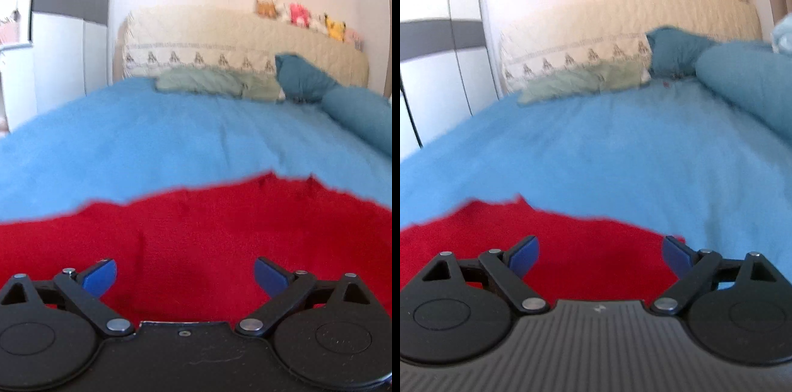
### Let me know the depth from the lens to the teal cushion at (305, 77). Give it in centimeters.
114.4 cm.

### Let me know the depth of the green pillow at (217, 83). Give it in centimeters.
97.6 cm.

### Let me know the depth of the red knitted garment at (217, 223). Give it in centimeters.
23.2 cm.

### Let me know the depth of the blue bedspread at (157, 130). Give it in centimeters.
48.1 cm.

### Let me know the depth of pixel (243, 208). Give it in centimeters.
25.7 cm.

